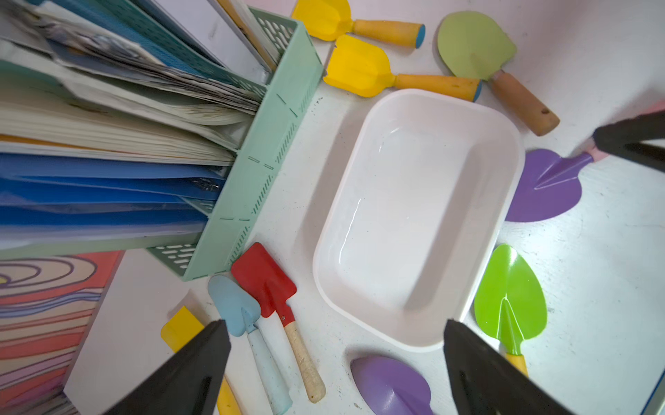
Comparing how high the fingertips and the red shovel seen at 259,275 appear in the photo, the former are lower.
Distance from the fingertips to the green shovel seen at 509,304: 27 centimeters.
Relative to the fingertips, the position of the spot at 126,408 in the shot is lower.
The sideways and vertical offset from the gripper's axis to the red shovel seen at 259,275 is 11 centimeters left and 16 centimeters down.
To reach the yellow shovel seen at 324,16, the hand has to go left.
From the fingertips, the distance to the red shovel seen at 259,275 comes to 28 centimeters.
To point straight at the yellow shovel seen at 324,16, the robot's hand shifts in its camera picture up.
